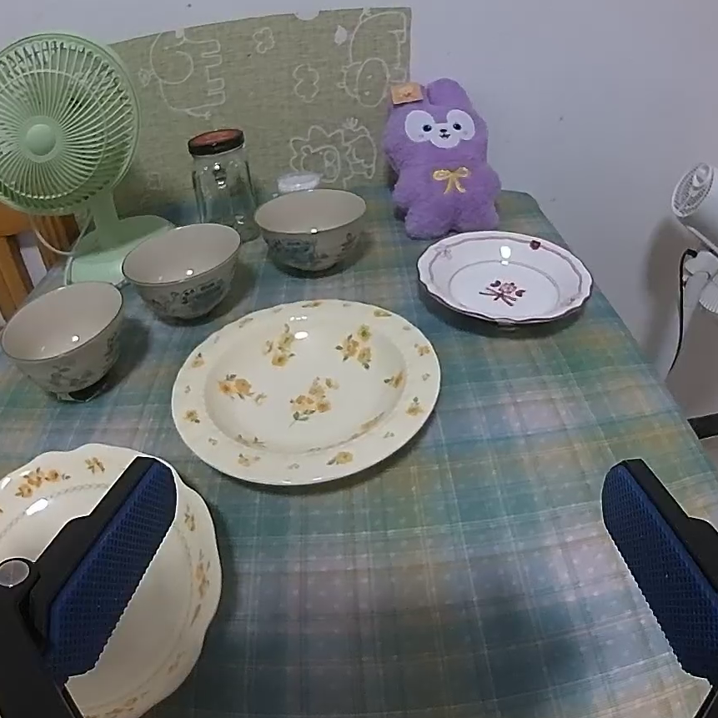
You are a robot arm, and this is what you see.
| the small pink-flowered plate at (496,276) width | 17.3 cm. |
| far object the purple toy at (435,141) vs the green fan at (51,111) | The purple toy. |
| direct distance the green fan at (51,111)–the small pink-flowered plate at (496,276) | 50.8 cm. |
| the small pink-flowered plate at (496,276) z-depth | 54.1 cm. |
